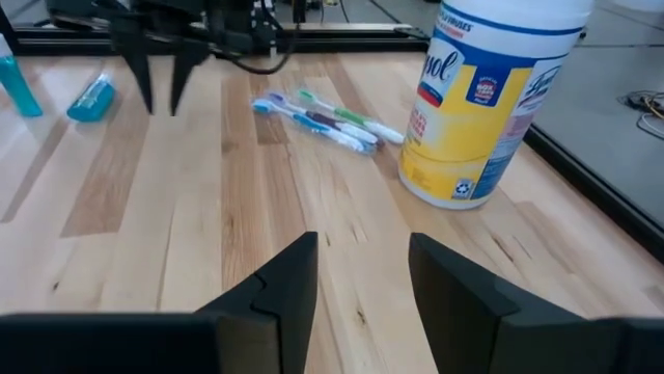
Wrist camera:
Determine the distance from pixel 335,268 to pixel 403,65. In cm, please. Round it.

48 cm

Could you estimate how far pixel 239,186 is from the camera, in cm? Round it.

35 cm

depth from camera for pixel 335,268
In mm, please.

287 mm

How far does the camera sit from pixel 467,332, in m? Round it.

0.07 m

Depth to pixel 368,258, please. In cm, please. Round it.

30 cm

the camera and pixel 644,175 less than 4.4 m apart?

Yes

